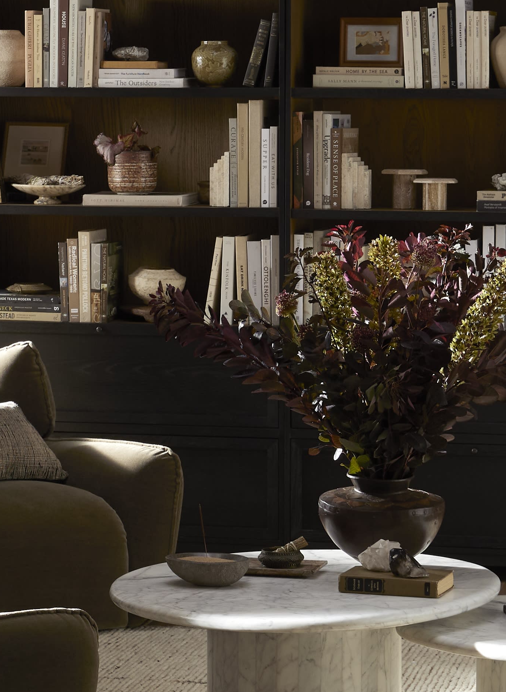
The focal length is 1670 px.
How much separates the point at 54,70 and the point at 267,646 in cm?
288

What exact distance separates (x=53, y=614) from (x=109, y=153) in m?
3.13

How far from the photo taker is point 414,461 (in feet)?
12.8

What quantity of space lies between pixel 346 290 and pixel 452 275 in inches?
9.7

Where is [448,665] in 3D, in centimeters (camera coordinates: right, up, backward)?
(55, -91, -475)

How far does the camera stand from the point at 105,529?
187 inches

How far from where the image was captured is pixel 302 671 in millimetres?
3737

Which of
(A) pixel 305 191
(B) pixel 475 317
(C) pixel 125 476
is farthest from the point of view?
(A) pixel 305 191

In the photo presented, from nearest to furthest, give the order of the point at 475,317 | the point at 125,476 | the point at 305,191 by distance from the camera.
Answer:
the point at 475,317 → the point at 125,476 → the point at 305,191

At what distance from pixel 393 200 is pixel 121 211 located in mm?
966

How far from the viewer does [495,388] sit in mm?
3821

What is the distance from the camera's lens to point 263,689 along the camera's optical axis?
377 cm

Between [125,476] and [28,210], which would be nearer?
[125,476]

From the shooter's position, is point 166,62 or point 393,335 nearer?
point 393,335

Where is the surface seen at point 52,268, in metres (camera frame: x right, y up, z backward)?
(-0.76, 0.29, -6.33)

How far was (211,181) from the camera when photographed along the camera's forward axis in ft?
19.5

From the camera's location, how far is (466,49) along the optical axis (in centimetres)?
575

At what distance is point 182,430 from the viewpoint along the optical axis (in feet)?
19.3

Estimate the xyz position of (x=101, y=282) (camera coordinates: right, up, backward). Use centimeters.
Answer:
(-54, 23, -597)

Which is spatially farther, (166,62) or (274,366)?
(166,62)

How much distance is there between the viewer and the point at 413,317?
3857 millimetres

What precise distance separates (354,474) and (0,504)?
118cm

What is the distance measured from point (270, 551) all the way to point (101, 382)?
6.71 feet
